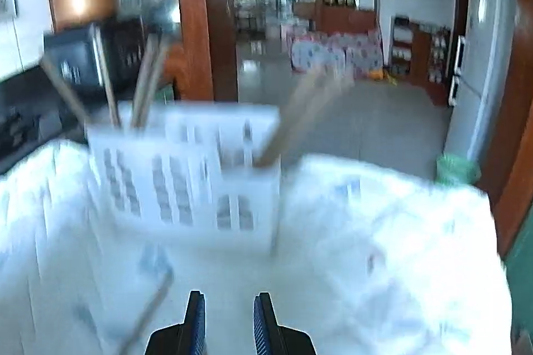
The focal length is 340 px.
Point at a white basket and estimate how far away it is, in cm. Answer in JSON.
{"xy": [181, 178], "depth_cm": 31.6}
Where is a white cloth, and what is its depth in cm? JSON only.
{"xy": [385, 264], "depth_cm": 33.9}
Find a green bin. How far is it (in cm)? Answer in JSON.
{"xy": [454, 171], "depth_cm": 151.5}
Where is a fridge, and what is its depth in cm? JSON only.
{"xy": [481, 57], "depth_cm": 129.7}
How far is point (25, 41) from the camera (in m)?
1.000
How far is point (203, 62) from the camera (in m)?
1.052
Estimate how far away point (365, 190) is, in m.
0.426
